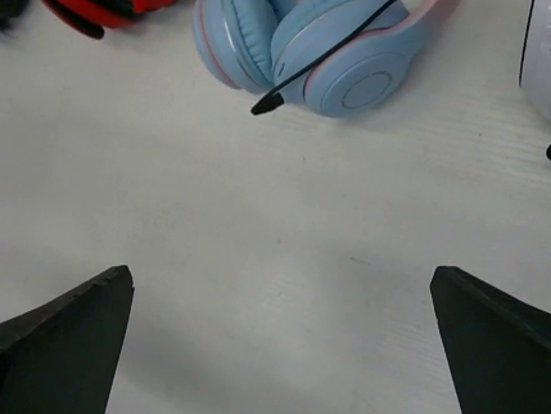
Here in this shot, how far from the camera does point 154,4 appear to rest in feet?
1.25

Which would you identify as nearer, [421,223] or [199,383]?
[421,223]

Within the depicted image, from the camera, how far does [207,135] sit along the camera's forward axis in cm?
40.7

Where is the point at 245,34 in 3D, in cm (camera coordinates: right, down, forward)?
(-1.8, -10.3, 29.9)

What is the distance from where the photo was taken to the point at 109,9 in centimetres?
38.9

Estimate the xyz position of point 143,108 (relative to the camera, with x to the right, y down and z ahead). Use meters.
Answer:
(-0.115, -0.086, 0.440)

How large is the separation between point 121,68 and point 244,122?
0.14 meters

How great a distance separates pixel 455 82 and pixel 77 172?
1.150 feet

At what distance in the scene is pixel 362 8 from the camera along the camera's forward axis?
10.57 inches

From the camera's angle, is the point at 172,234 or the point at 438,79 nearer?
the point at 438,79

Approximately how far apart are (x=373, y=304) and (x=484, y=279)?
75 mm

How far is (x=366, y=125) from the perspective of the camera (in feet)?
1.12

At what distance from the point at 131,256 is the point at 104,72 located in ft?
0.56

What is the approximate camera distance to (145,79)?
438 millimetres

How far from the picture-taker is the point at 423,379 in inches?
12.87

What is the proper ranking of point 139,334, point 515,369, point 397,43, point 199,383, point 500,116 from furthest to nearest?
point 139,334 → point 199,383 → point 500,116 → point 397,43 → point 515,369

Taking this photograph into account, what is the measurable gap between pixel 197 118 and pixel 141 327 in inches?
7.42

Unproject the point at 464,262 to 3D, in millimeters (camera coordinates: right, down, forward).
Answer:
(117, 35, 312)

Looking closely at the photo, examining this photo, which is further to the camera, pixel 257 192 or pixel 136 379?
pixel 136 379

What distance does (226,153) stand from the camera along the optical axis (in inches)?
15.66

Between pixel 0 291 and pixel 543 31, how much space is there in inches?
21.97

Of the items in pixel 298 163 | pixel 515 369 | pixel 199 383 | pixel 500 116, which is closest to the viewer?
pixel 515 369

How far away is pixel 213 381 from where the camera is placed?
411mm
